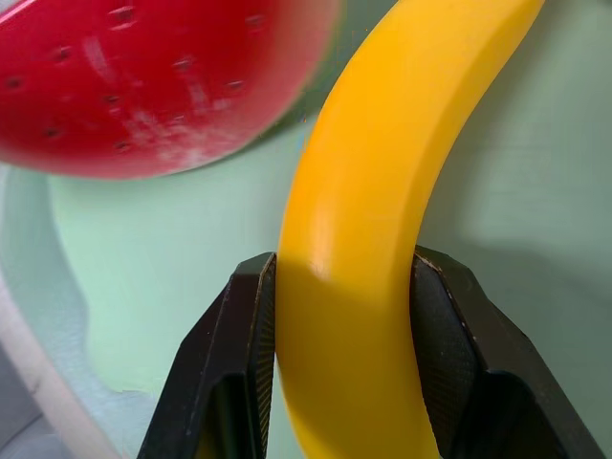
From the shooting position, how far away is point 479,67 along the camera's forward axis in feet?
0.269

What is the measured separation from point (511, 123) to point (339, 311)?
0.072m

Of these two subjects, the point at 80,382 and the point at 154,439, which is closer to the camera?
the point at 154,439

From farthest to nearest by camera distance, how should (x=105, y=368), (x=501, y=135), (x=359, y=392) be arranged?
1. (x=105, y=368)
2. (x=501, y=135)
3. (x=359, y=392)

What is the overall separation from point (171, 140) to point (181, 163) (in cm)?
1.3

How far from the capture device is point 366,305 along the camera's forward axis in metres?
0.077

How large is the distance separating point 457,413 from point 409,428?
1.8 cm

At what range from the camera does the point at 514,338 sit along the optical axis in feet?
0.202

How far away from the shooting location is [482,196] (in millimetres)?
103

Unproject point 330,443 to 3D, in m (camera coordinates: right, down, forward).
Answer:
(0.006, 0.045, 0.079)

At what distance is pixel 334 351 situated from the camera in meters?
0.077

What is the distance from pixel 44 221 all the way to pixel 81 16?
0.115m

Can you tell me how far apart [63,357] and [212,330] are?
118 millimetres

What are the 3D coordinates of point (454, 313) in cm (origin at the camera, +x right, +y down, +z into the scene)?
(2.7, 1.4, 6.5)

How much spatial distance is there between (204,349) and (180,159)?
7.9 centimetres

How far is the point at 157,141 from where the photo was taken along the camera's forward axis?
0.370ft

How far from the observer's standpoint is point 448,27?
3.13 inches

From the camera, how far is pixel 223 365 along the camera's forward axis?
0.199 ft

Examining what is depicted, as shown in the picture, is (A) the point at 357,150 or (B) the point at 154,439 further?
(A) the point at 357,150

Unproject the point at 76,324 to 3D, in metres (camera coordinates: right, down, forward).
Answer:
(-0.090, 0.038, 0.150)

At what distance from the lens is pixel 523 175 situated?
0.331ft

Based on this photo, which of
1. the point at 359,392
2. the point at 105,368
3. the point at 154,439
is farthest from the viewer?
the point at 105,368
